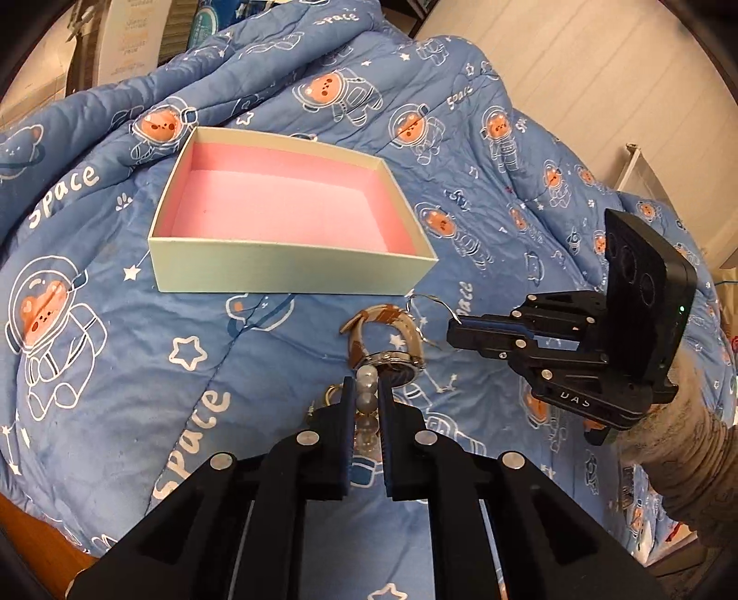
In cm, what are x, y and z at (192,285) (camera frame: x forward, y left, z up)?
(15.3, 11.1, 1.6)

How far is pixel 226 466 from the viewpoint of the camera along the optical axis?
0.063 meters

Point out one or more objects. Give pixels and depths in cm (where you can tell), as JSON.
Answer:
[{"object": "pearl bracelet", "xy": [367, 375]}, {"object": "watch", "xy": [392, 364], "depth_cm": 17.5}, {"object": "sleeve", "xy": [682, 443]}, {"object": "bangle", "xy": [426, 297]}, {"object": "pale green box", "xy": [295, 273], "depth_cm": 17.8}]

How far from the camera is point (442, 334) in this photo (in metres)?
0.242

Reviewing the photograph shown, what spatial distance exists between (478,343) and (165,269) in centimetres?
20.0

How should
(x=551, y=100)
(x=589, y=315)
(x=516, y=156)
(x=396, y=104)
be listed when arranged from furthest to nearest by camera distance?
(x=551, y=100), (x=516, y=156), (x=396, y=104), (x=589, y=315)

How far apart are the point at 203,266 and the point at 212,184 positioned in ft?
0.412

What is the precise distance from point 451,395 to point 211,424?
0.170m

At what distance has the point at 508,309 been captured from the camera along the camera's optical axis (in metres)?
0.312

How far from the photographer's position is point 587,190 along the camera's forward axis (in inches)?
20.33

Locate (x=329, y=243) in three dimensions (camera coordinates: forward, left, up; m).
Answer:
(0.242, 0.034, 0.059)

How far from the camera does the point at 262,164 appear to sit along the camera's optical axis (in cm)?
24.1

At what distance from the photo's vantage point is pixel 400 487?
6.5 cm

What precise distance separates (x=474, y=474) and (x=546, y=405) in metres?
0.261

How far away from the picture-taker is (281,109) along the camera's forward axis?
0.855ft

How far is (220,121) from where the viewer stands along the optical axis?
9.03 inches

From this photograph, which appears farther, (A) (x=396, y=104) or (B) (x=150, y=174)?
(A) (x=396, y=104)

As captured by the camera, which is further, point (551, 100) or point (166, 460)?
point (551, 100)
